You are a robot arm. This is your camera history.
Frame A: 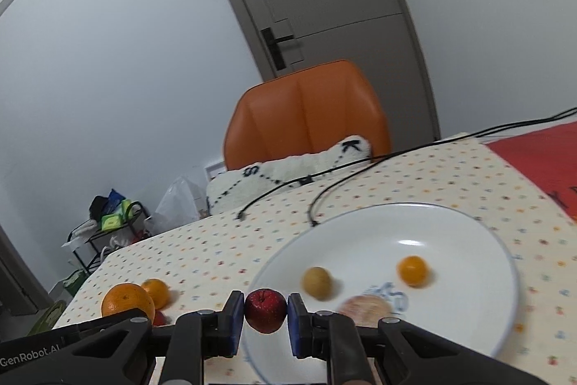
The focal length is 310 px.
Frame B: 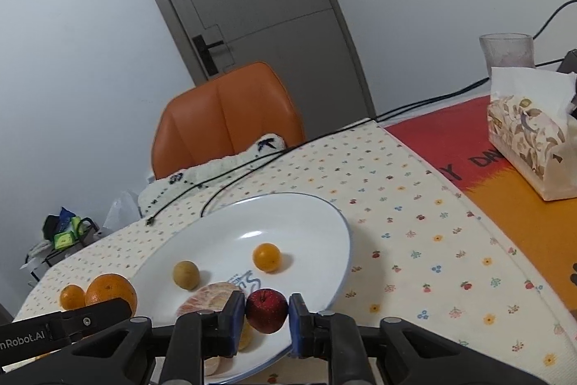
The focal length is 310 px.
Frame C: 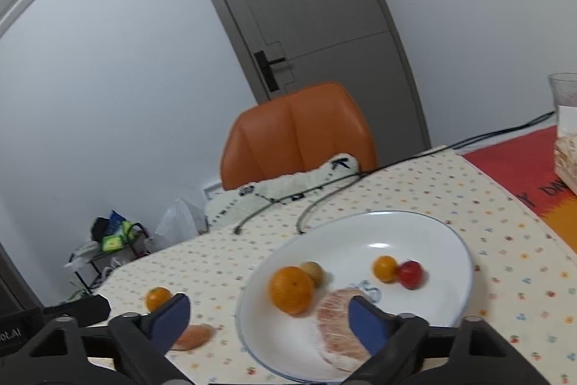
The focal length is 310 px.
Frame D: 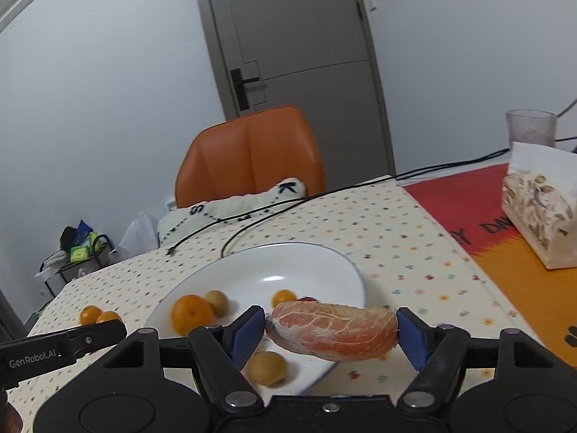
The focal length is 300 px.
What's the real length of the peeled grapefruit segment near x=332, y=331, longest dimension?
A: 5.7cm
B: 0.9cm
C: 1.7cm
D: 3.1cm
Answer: A: 5.7cm
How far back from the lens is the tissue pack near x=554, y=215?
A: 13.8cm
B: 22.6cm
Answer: B: 22.6cm
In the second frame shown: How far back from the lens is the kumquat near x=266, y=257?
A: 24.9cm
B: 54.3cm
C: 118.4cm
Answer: A: 24.9cm
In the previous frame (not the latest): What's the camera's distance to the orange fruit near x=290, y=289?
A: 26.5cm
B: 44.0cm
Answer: A: 26.5cm
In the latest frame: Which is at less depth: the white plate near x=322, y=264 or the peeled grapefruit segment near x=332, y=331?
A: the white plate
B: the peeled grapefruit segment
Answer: B: the peeled grapefruit segment
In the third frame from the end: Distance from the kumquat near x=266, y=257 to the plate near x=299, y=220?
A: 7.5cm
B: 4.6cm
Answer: B: 4.6cm
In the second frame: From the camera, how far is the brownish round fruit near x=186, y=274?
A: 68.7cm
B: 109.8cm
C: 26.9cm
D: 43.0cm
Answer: C: 26.9cm
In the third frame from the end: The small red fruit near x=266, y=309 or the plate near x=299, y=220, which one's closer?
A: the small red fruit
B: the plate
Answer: A: the small red fruit
